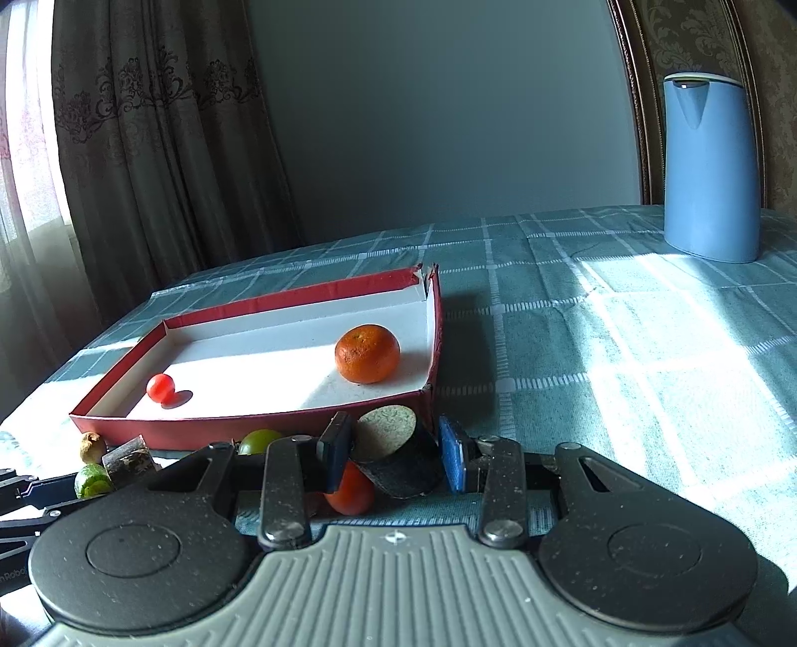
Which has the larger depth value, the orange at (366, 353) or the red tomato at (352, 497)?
The orange.
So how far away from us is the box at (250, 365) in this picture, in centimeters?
Around 31.9 centimeters.
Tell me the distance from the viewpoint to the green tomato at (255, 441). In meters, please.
Around 0.178 meters.
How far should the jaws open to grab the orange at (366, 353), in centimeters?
Around 4.4 centimeters.
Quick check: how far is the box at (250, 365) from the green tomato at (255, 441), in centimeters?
Around 15.5 centimeters.
